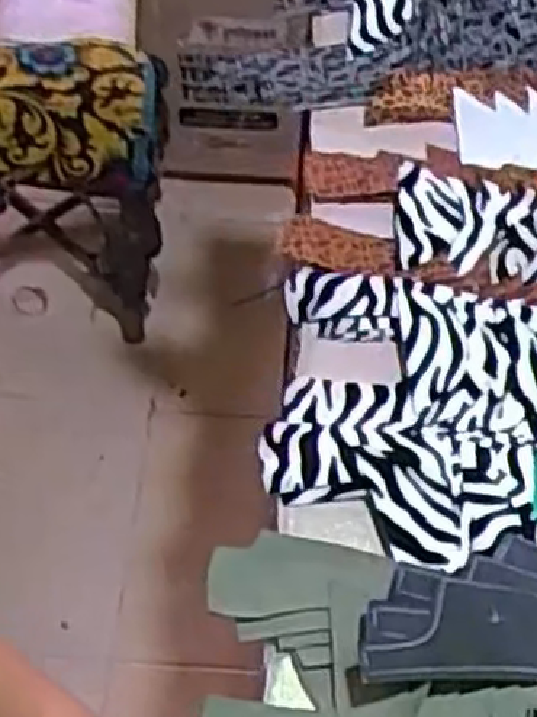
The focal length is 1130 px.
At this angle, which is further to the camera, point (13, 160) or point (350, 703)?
point (13, 160)

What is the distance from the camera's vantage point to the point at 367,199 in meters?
0.93

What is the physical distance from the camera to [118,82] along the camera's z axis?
1.66 metres

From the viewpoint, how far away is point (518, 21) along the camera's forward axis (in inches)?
43.14

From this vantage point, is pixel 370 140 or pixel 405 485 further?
pixel 370 140

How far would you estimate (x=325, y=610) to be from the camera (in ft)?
2.22

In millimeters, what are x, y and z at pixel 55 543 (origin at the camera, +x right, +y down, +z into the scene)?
(-306, 267, 1625)

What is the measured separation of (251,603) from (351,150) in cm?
46.0

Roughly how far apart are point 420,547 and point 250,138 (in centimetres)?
143.0

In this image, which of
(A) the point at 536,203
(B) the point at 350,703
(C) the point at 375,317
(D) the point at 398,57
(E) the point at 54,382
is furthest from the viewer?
(E) the point at 54,382

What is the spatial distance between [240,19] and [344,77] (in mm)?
875

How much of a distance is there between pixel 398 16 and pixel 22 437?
3.115 ft

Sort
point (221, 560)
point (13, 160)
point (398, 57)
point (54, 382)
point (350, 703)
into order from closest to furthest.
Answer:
1. point (350, 703)
2. point (221, 560)
3. point (398, 57)
4. point (13, 160)
5. point (54, 382)

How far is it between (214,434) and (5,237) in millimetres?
505

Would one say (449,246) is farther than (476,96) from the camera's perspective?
No

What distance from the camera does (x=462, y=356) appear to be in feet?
2.67

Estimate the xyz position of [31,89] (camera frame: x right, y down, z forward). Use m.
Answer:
(-0.332, -0.374, 1.644)

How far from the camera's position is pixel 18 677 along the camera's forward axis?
41.7 centimetres

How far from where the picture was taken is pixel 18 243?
1.91 meters

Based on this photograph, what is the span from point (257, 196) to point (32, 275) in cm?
43.4

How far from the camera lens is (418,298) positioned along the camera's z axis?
2.786 ft

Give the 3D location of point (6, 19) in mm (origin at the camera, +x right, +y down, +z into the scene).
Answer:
(-570, -734, 2577)

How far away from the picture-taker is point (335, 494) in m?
0.74
